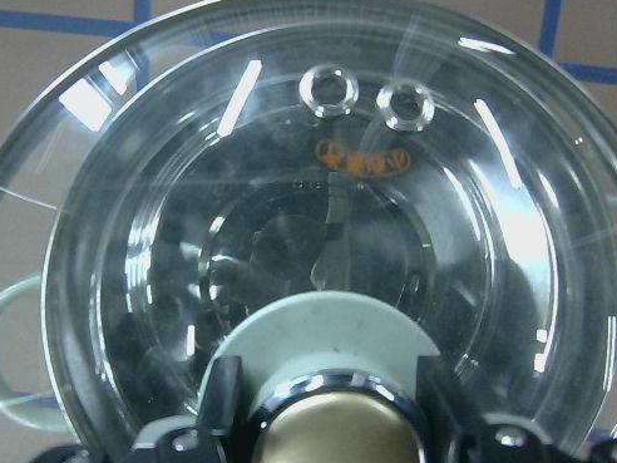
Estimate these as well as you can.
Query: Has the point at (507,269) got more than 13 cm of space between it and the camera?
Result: yes
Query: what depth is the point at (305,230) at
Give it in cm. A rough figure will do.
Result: 20 cm
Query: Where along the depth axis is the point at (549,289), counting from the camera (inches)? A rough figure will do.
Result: 8 in
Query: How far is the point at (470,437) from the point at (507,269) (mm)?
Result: 103 mm
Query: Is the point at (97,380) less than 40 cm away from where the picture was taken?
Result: yes
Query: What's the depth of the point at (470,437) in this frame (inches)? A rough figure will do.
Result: 5 in
